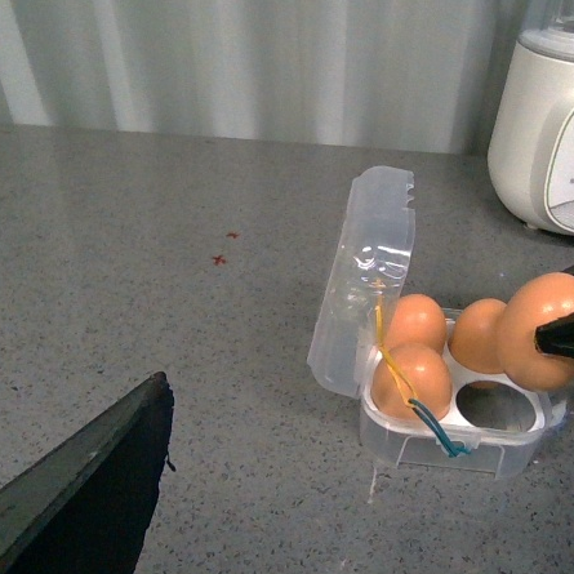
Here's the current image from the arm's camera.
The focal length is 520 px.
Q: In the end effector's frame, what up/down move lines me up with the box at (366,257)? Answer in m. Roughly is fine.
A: 0.03 meters down
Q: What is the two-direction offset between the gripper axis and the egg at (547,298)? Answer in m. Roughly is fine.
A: 0.08 meters right and 0.04 meters down
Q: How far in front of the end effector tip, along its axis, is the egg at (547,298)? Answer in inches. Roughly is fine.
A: 4 inches
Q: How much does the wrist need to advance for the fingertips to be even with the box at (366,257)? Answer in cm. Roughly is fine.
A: 12 centimeters
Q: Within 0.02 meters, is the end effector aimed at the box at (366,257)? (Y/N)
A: N
